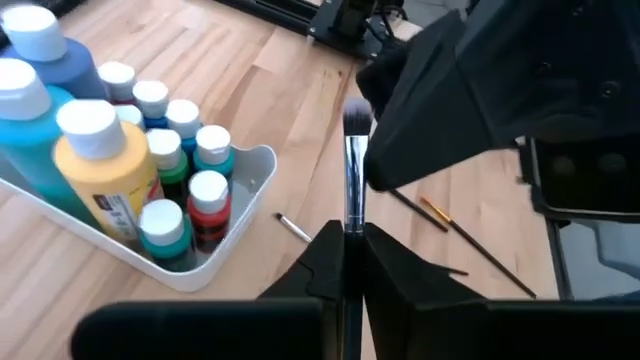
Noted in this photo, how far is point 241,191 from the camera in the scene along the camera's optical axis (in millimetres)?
355

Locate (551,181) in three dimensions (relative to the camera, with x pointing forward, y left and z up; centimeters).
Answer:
(15.2, -10.9, 0.1)

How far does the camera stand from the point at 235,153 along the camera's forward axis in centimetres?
32.7

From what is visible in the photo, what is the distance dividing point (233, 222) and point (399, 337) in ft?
0.951

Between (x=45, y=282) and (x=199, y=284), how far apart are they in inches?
5.00

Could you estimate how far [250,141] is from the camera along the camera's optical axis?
1.312ft

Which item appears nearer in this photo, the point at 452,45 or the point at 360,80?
the point at 452,45

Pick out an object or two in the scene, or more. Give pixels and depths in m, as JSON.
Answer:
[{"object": "brush", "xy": [354, 165], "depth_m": 0.096}, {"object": "ferrule", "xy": [352, 213], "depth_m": 0.097}]

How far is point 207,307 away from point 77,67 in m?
0.259

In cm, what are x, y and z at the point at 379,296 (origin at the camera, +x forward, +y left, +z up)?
(7.7, -1.4, -2.7)

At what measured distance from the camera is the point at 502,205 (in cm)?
45.1

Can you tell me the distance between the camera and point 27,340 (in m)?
0.245

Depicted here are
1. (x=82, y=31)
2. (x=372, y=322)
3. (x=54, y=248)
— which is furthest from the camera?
(x=82, y=31)

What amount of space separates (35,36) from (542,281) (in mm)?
535

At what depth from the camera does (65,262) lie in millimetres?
279

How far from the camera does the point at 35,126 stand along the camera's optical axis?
7.38 inches

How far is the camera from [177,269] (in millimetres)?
259
